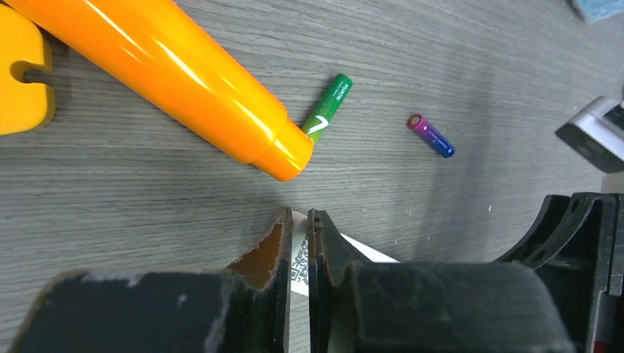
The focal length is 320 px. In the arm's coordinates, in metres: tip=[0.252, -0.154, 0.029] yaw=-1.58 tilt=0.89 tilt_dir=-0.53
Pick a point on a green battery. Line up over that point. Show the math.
Green battery: at (326, 108)
Where the gripper would land: (284, 207)
Error right in the image ~ 0.019 m
Error up in the image ~ 0.051 m
Image right, in the arm's axes = (cos(yaw), sin(yaw)) = (cos(-1.58), sin(-1.58)) = (-0.009, -1.000)
Image up, in the arm's axes = (-sin(yaw), cos(yaw)) = (1.000, -0.009)
Move = error right * image right + error up * image up = 0.019 * (-0.009, -1.000) + 0.051 * (1.000, -0.009) = (0.051, -0.019) m
Target = tip + move = (0.252, -0.154) + (0.051, -0.019) = (0.303, -0.173) m
Distance to move = sqrt(0.051**2 + (-0.019)**2) = 0.054 m
Lined up before the move (within 0.02 m)? 0.054 >= 0.02, so no
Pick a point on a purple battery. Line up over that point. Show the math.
Purple battery: at (421, 126)
Where the gripper would land: (284, 207)
Error right in the image ~ 0.093 m
Error up in the image ~ 0.043 m
Image right, in the arm's axes = (cos(yaw), sin(yaw)) = (cos(-1.58), sin(-1.58)) = (-0.009, -1.000)
Image up, in the arm's axes = (-sin(yaw), cos(yaw)) = (1.000, -0.009)
Move = error right * image right + error up * image up = 0.093 * (-0.009, -1.000) + 0.043 * (1.000, -0.009) = (0.042, -0.093) m
Target = tip + move = (0.252, -0.154) + (0.042, -0.093) = (0.294, -0.247) m
Distance to move = sqrt(0.042**2 + (-0.093)**2) = 0.102 m
Lined up before the move (within 0.02 m)? 0.102 >= 0.02, so no
